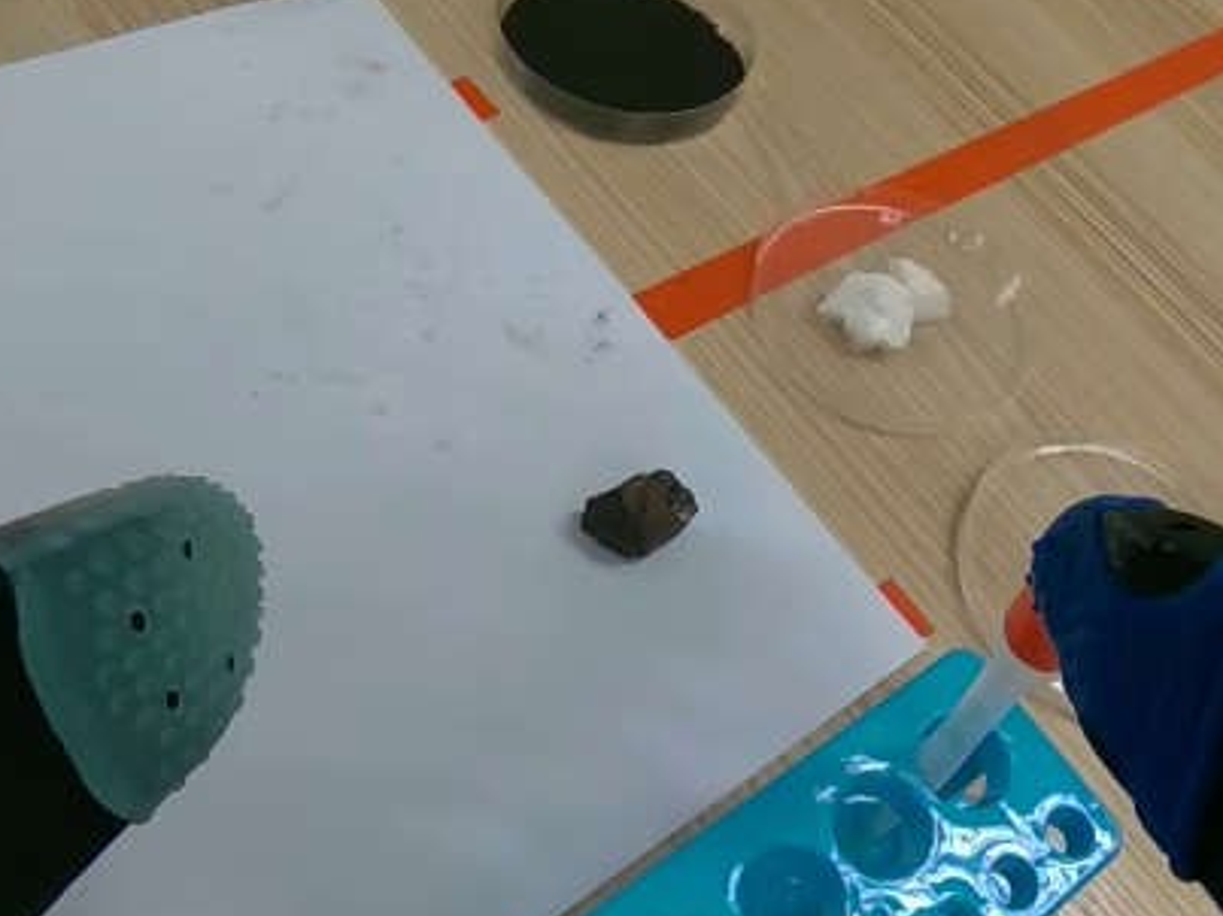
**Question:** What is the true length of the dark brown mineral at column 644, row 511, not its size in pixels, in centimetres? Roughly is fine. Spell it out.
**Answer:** three centimetres

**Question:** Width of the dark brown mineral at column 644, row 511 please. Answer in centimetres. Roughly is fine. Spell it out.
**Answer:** two centimetres

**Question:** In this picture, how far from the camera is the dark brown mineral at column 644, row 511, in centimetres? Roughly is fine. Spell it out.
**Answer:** thirty centimetres

